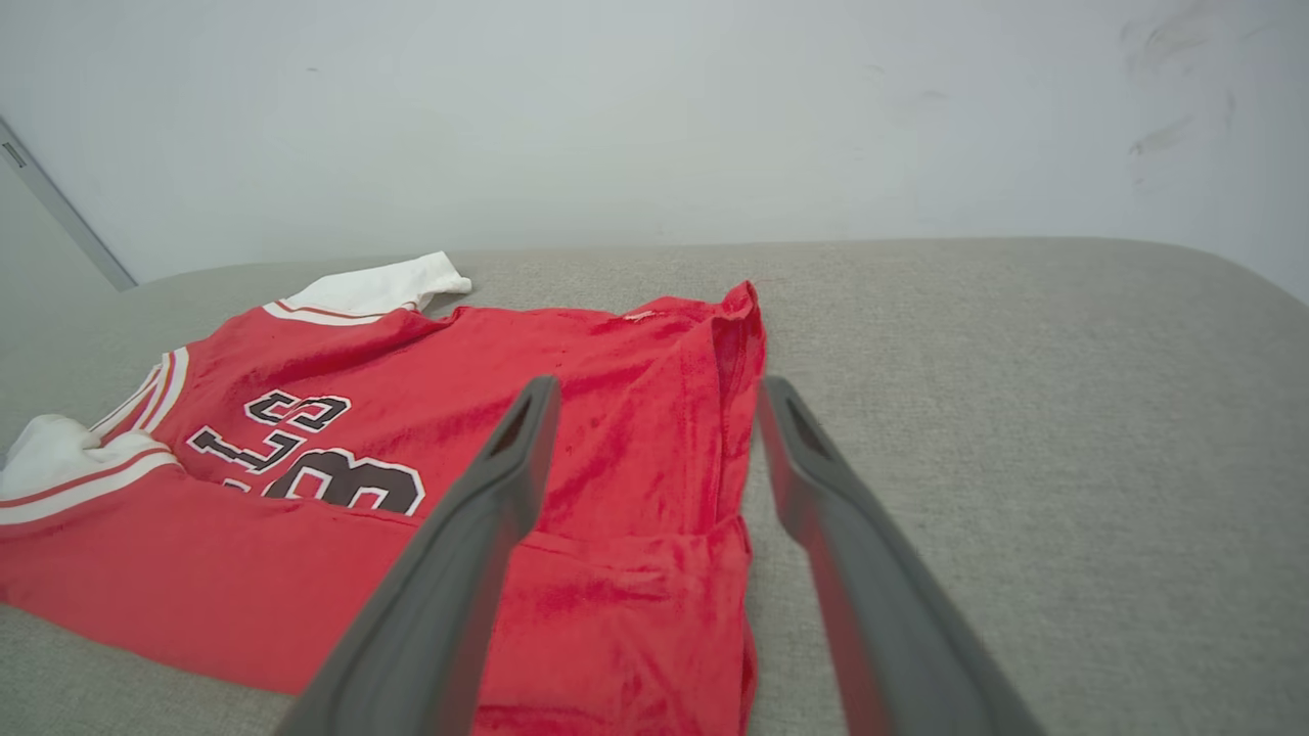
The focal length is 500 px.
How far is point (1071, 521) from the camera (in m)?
0.18
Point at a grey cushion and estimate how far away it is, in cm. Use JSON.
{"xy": [1051, 384], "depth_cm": 23.8}
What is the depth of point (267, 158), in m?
0.64
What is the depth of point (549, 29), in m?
0.48
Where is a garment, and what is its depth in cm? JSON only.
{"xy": [211, 517], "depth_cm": 21.6}
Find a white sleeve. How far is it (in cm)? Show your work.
Pixel: (352, 297)
Endpoints: (273, 314), (460, 274)
Size in the image = √((460 − 273)² + (314 − 274)²) = 191 px
Actual size ≈ 14.8 cm
Depth = focal length × actual size ÷ size in the image = 500 × 14.8 ÷ 191 = 38.7 cm
